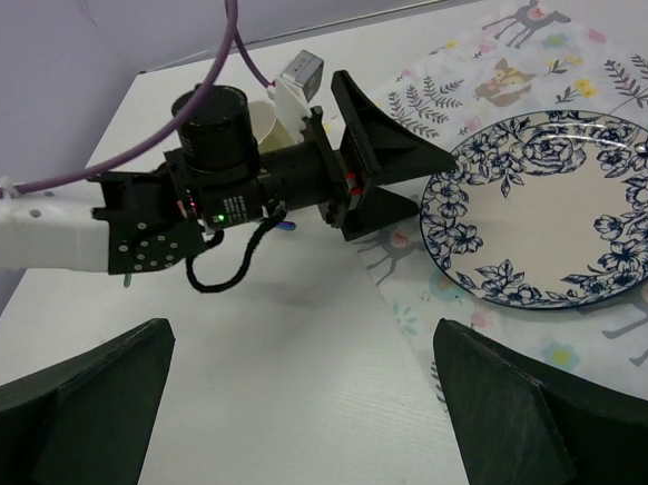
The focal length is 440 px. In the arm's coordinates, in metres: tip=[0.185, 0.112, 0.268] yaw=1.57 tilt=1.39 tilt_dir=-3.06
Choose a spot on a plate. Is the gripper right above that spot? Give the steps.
Plate: pixel (555, 213)
Going straight down, the gripper lands at: (446, 436)
Error right in the picture ≈ 0.128 m
Error up in the picture ≈ 0.184 m
Picture right, in the arm's axes = (cos(yaw), sin(yaw)) = (cos(1.57), sin(1.57)) = (0.001, 1.000)
Picture up, in the arm's axes = (-sin(yaw), cos(yaw)) = (-1.000, 0.001)
Move = error right × picture right + error up × picture up = 0.128 × (0.001, 1.000) + 0.184 × (-1.000, 0.001) = (-0.184, 0.128) m
Target = tip + move = (0.185, 0.112) + (-0.184, 0.128) = (0.001, 0.240) m
Distance to move = √((-0.184)² + 0.128²) = 0.224 m
Lined up (within 0.02 m)? 0.224 ≥ 0.02, so no
